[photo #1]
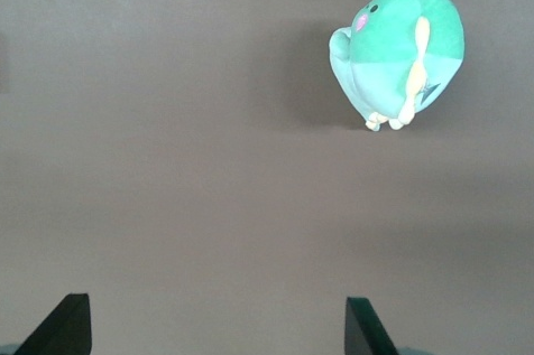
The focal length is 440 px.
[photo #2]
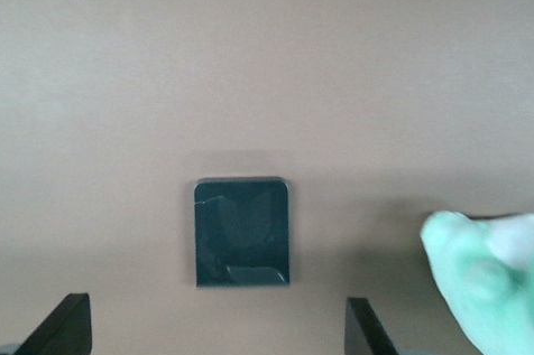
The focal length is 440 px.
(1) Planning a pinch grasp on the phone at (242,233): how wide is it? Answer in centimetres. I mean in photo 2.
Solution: 7.5
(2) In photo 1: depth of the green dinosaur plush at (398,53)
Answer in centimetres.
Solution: 38.2
